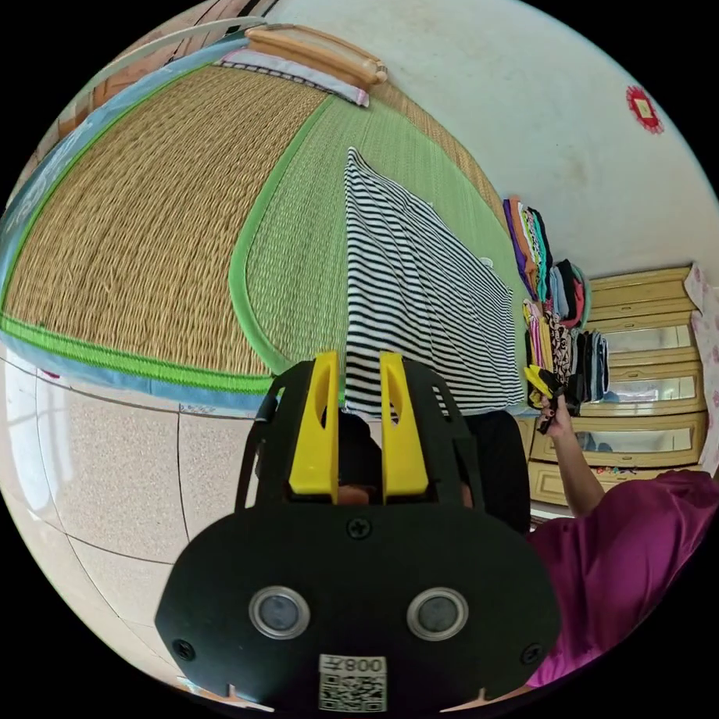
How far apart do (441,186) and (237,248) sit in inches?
29.01

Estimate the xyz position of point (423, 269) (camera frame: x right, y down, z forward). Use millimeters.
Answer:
(139, -197, 444)

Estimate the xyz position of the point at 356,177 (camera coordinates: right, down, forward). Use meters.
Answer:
(-0.006, -0.365, 0.351)

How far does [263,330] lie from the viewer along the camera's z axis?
0.809 feet

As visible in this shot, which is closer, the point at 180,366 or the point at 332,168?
the point at 180,366

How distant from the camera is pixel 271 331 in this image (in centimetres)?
25.2

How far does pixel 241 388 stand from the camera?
231mm

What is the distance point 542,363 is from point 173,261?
1399 millimetres

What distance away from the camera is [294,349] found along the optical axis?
0.269 m

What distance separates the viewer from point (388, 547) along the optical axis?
0.140 ft

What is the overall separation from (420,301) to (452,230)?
39.1cm

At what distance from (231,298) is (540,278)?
1.634m

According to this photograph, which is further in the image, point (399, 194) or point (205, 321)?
point (399, 194)

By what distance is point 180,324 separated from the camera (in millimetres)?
196

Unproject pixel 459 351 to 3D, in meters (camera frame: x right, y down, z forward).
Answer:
(0.245, -0.021, 0.507)

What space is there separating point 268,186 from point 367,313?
0.859 feet

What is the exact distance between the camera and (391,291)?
1.213ft

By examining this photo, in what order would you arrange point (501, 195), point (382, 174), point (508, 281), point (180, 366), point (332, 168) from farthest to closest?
point (501, 195)
point (508, 281)
point (382, 174)
point (332, 168)
point (180, 366)

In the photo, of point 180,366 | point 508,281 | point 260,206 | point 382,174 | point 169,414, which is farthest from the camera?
point 508,281

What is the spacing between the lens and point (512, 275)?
0.985 metres

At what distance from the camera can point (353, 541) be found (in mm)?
44

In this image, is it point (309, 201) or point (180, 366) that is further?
point (309, 201)

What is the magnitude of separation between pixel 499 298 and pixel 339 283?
2.432ft
